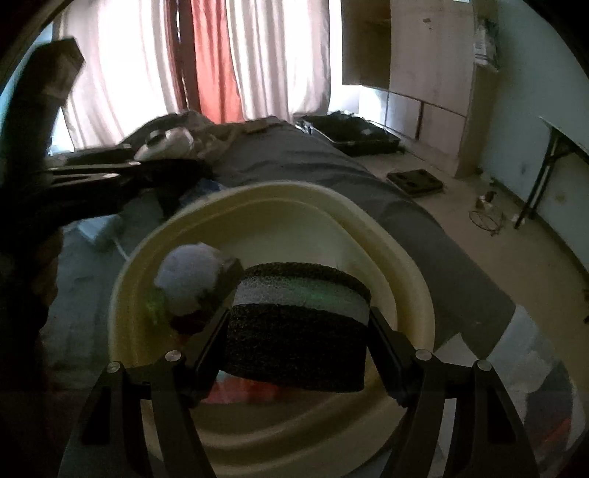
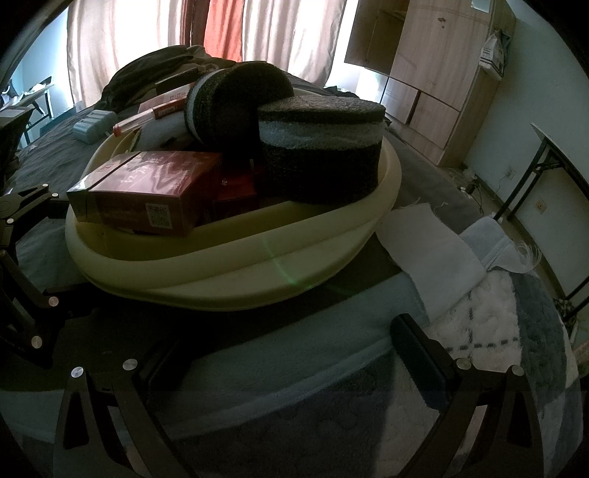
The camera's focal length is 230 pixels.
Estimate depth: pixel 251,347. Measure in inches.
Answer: About 3.8 inches from the camera.
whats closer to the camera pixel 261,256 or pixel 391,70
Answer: Pixel 261,256 is in front.
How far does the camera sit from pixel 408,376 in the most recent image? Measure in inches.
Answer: The depth is 3.5 inches.
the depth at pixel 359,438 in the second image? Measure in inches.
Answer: 2.9 inches or so.
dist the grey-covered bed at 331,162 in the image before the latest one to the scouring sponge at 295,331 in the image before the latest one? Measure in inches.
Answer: Somewhere around 13.3 inches.
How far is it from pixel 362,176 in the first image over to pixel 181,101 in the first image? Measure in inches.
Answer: They're about 59.2 inches apart.
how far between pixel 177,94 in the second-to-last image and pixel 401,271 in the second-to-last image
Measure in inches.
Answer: It's about 65.5 inches.
